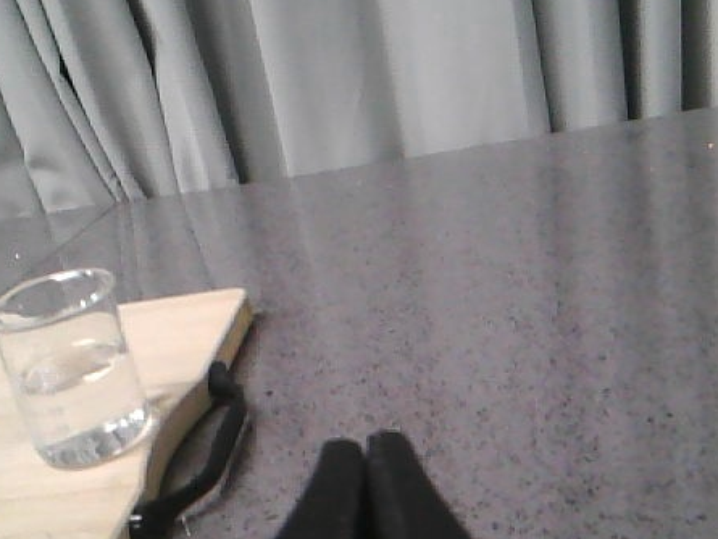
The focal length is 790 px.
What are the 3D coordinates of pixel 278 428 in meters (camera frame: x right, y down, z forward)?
(-0.033, 0.066, 0.326)

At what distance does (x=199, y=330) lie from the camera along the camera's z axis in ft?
1.289

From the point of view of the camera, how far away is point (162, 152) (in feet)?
2.500

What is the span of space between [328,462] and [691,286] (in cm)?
31.8

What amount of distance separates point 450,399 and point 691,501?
0.105 meters

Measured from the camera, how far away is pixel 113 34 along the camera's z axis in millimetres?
725

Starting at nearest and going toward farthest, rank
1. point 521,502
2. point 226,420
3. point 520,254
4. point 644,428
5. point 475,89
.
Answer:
point 521,502 → point 644,428 → point 226,420 → point 520,254 → point 475,89

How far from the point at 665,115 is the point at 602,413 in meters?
0.483

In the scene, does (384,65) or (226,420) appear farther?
(384,65)

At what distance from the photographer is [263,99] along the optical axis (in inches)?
29.08

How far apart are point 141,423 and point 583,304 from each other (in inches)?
8.26

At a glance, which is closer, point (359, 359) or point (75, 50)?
point (359, 359)

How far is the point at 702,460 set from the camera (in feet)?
0.844

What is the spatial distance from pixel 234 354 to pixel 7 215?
0.505 metres

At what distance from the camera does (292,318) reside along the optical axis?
1.410ft

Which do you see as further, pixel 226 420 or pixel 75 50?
pixel 75 50

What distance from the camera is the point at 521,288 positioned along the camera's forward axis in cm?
41.1

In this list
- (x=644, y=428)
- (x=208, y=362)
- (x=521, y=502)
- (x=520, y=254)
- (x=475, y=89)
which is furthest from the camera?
(x=475, y=89)

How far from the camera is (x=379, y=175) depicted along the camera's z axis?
2.252ft

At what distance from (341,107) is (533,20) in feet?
0.603

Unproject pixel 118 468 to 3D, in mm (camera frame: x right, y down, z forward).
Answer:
(-87, 72, 287)

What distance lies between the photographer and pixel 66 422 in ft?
0.944

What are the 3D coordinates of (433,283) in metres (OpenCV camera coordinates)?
(0.042, 0.008, 0.441)
